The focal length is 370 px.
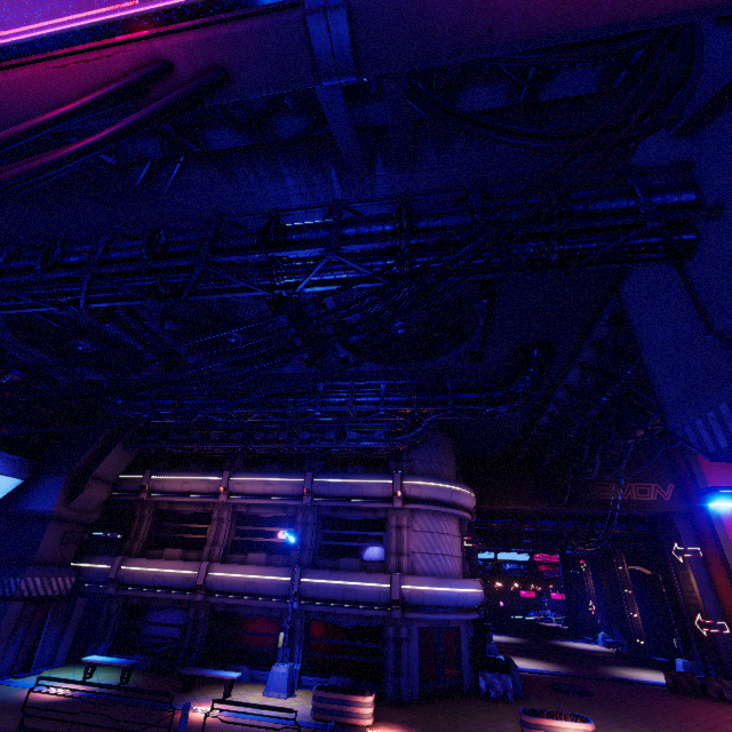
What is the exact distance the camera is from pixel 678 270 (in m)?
6.25

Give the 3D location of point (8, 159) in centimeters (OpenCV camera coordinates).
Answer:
(-544, -314, 557)

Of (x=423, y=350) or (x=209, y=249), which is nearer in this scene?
(x=209, y=249)

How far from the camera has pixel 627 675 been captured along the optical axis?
2302cm

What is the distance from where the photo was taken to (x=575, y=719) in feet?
40.0

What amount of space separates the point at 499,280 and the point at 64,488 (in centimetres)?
2375

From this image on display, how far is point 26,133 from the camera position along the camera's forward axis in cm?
292

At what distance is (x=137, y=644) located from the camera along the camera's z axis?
60.9 ft

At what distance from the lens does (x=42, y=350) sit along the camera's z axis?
1478cm

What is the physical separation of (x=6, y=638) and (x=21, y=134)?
71.8 ft

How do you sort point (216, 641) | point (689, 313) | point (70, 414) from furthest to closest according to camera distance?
1. point (70, 414)
2. point (216, 641)
3. point (689, 313)

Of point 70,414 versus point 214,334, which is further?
point 70,414

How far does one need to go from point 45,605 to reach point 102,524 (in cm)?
548

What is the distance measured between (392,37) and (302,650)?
21436 millimetres

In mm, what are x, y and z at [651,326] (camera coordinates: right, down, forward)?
(7437, -1028, 9539)

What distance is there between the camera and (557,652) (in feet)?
94.9

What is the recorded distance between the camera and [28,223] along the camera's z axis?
406 inches

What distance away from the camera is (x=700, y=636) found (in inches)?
874

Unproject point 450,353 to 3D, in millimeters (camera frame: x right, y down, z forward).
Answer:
(3016, -431, 13133)

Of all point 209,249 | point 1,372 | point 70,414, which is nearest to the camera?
point 209,249

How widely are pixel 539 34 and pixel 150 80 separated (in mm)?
3187

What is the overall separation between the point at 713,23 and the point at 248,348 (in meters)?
13.9
